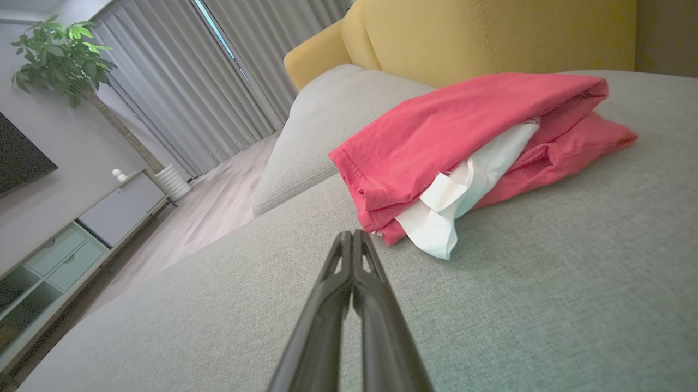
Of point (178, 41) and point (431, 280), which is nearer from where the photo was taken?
point (431, 280)

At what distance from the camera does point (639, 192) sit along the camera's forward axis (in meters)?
0.163

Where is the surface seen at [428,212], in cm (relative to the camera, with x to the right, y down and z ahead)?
(6.0, -0.4, 20.4)

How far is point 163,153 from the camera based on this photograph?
3.453 meters

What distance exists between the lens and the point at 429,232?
191 millimetres

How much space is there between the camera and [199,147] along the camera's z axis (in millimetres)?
3614

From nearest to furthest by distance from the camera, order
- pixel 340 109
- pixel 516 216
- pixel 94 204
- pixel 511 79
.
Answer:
pixel 516 216
pixel 511 79
pixel 340 109
pixel 94 204

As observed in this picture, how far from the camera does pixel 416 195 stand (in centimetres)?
21.5

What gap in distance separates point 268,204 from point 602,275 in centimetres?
58.1

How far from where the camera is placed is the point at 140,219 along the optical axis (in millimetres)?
2370

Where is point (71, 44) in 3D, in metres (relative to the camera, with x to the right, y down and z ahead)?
(-2.515, -1.570, 2.258)

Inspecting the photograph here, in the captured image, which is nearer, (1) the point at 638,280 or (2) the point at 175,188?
(1) the point at 638,280

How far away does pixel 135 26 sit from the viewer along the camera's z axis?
9.431 feet

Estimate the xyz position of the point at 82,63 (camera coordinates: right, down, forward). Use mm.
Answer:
(-2466, -1425, 2335)

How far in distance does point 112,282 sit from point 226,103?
2.442 meters

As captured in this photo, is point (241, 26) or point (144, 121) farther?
point (144, 121)

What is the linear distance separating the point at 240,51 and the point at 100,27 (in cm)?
156.1

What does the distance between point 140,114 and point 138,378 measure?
419.8cm

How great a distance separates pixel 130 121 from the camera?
3197mm

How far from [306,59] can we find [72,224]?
227.9 centimetres

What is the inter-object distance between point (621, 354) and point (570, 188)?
0.117 m

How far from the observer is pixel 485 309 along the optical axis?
15.5 cm

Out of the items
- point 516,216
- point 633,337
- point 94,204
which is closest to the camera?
point 633,337
